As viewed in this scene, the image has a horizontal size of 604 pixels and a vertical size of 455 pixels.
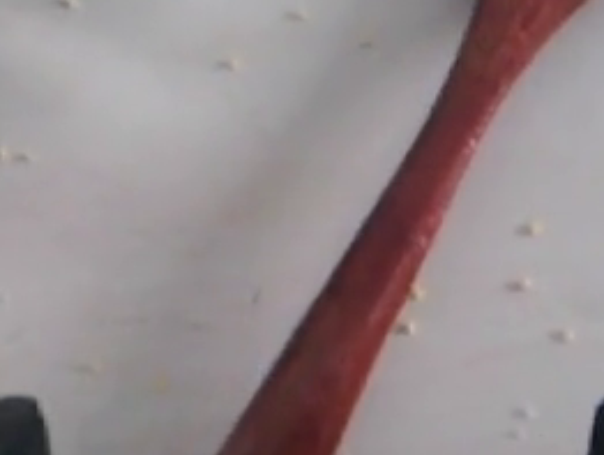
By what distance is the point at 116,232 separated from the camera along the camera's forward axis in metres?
0.169

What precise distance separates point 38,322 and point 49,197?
0.73 inches

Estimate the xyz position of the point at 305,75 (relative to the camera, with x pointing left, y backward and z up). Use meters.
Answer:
(-0.001, -0.174, 0.023)

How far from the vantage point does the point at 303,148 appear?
6.74 inches

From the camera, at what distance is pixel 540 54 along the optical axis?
0.174 m

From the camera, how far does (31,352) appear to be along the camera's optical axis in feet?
0.543

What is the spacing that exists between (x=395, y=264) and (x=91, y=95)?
53 millimetres

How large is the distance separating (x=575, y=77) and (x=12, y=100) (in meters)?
0.086

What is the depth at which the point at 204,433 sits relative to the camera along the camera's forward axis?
0.533ft

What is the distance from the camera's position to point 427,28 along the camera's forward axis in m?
0.175

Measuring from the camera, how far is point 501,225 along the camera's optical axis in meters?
0.168

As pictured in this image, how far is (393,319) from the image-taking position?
0.540 ft

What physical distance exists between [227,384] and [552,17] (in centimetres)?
7.3

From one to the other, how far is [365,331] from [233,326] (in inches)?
0.76

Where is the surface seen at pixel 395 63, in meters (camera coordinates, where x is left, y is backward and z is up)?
(-0.014, -0.174, 0.025)

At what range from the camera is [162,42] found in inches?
6.90

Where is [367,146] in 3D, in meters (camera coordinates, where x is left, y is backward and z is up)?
(-0.010, -0.171, 0.012)
